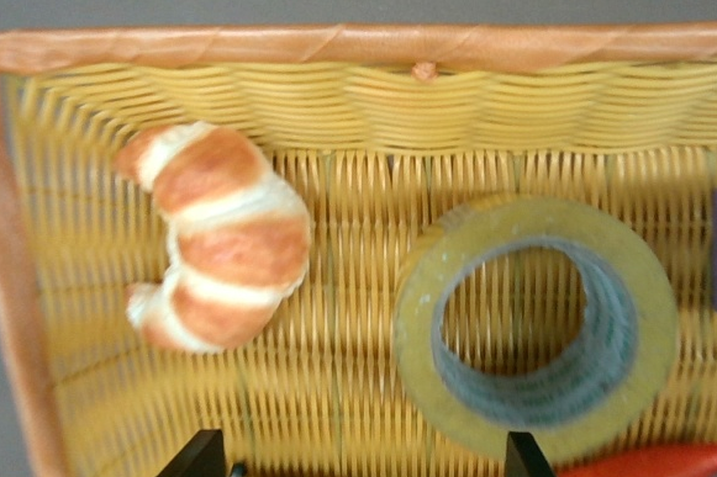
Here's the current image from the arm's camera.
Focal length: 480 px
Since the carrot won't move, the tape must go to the right in the image to meet it.
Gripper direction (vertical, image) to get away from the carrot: up.
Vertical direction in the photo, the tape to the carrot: down.
